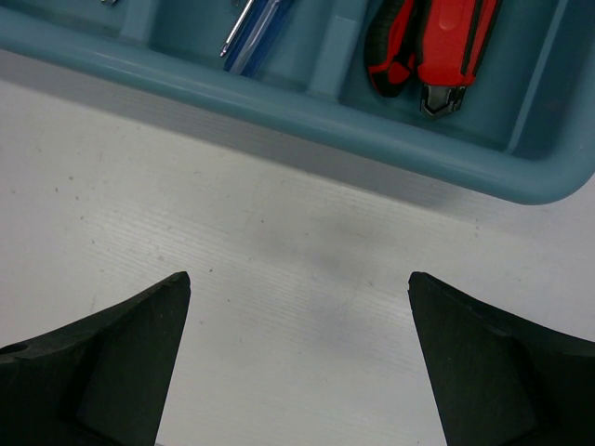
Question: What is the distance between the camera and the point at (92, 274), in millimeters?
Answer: 287

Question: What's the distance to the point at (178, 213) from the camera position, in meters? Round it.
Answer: 0.28

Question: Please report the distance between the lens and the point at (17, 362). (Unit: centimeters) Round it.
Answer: 6

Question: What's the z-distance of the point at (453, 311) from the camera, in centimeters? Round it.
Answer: 11

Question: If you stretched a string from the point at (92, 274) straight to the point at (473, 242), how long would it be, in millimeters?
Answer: 292

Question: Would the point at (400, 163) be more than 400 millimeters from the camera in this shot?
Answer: no

